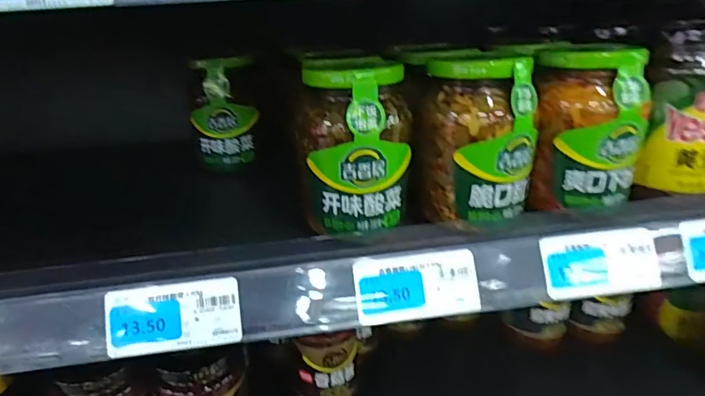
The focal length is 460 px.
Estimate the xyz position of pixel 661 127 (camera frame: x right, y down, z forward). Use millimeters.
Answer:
(211, -49, 341)

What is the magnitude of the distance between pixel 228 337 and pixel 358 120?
15.4 centimetres

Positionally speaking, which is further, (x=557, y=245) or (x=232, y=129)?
(x=232, y=129)

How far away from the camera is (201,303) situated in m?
0.279

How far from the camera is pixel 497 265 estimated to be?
0.320 m

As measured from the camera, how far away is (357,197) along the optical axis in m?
0.296

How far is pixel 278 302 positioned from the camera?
0.943 feet

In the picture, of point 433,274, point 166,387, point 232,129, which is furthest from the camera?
point 232,129

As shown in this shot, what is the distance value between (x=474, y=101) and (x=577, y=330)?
33.9 centimetres

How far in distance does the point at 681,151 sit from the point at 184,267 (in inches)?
13.30

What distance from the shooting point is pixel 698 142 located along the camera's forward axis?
335 mm

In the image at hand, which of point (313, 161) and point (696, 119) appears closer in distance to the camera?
point (313, 161)

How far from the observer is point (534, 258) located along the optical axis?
32.5 cm

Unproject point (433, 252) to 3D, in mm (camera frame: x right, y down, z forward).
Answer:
(52, 35, 311)

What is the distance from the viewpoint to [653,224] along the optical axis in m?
0.346

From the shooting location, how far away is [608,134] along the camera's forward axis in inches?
12.26

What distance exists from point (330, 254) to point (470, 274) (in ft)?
0.305

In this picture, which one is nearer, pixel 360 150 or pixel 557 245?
pixel 360 150

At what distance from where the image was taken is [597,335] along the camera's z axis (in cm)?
51.4

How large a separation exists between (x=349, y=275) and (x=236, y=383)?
144mm

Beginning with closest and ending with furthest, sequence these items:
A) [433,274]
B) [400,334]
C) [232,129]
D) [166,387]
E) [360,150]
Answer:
[360,150] → [433,274] → [166,387] → [232,129] → [400,334]

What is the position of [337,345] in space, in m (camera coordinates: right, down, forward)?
(-0.015, 0.127, 0.407)

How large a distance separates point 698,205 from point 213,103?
384 mm
